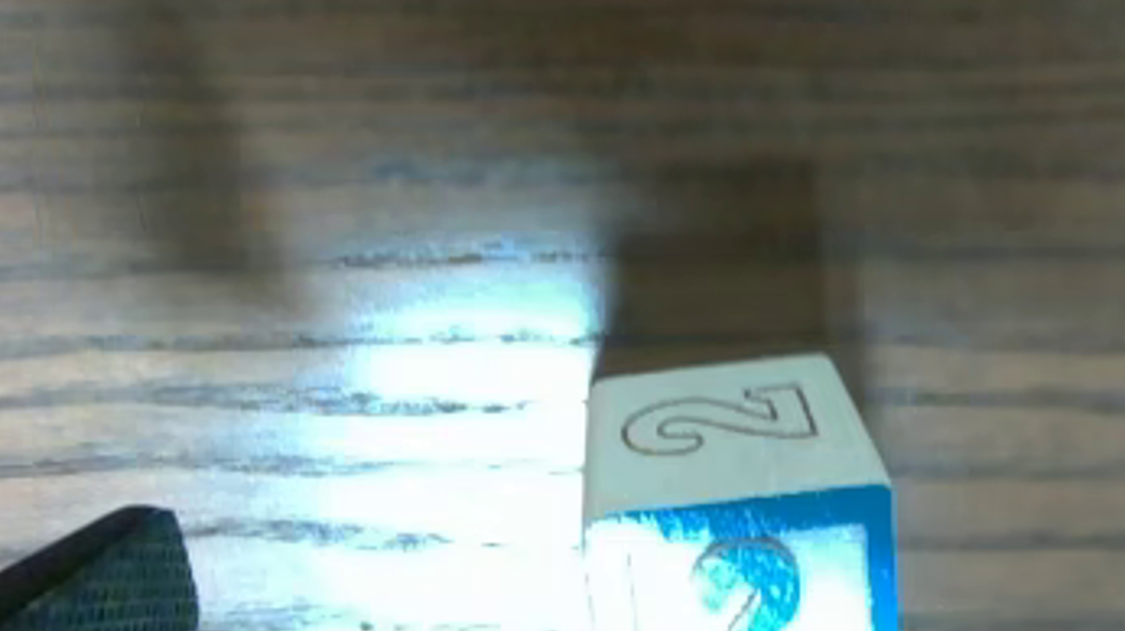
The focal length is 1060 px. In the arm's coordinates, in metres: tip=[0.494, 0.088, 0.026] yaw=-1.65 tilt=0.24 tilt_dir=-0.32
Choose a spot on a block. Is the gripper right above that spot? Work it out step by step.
Block: pixel (739, 518)
Spot straight below the gripper: (652, 553)
Error right in the image ≈ 0.008 m
Error up in the image ≈ 0.004 m
Image right, in the arm's axes = (cos(yaw), sin(yaw)) = (cos(-1.65), sin(-1.65)) = (-0.079, -0.997)
Image up, in the arm's axes = (-sin(yaw), cos(yaw)) = (0.997, -0.079)
Move = error right * image right + error up * image up = 0.008 * (-0.079, -0.997) + 0.004 * (0.997, -0.079) = (0.003, -0.008) m
Goal = tip + move = (0.494, 0.088) + (0.003, -0.008) = (0.497, 0.080) m
Distance to move = sqrt(0.003^2 + (-0.008)^2) = 0.009 m
Lined up (within 0.02 m)? 0.009 < 0.02, so yes
